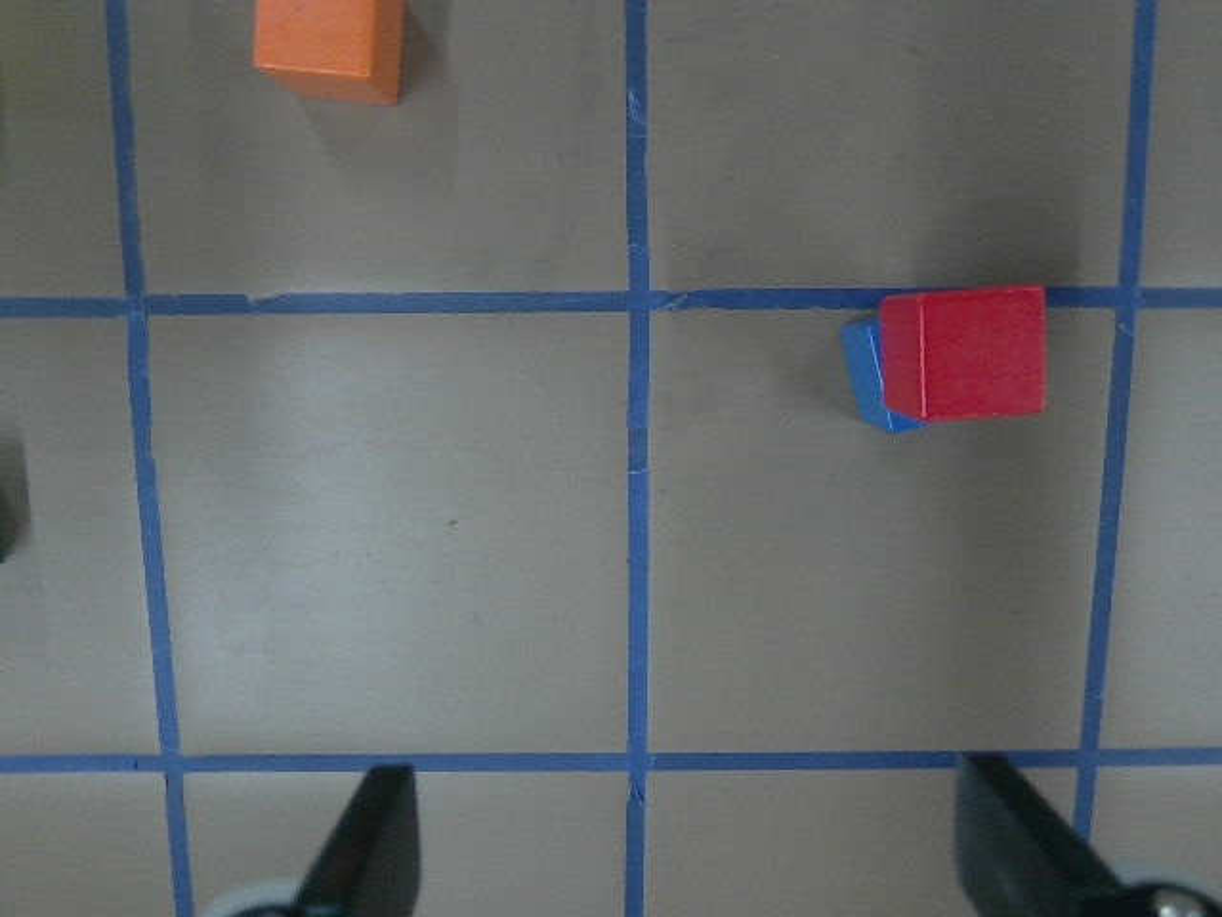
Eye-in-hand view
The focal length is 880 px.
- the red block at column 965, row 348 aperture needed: 6.2 centimetres.
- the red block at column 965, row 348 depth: 34.1 centimetres.
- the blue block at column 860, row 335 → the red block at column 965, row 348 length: 6.3 centimetres.
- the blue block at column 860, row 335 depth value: 39.7 centimetres.
